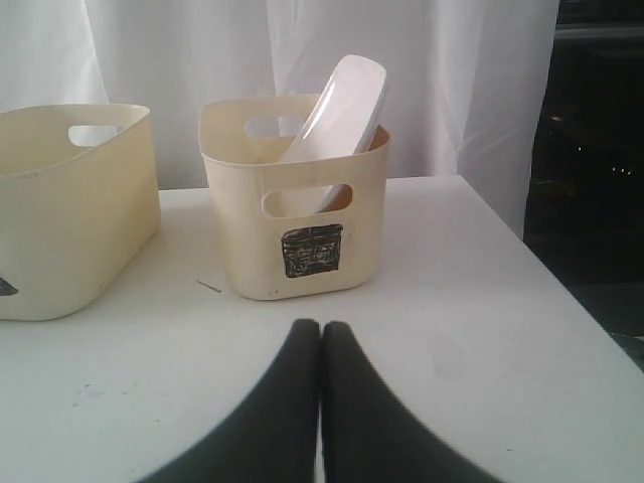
distance the square bin at (232,231) to the spot at (187,308)	9.1 centimeters
camera range to the spot at (540,120)	83.3 centimeters
distance camera to the square bin at (232,231)	43.5 centimeters
nearest pick (the spot at (387,227), the spot at (187,308))	the spot at (187,308)
range to the spot at (137,279)	51.4 centimeters
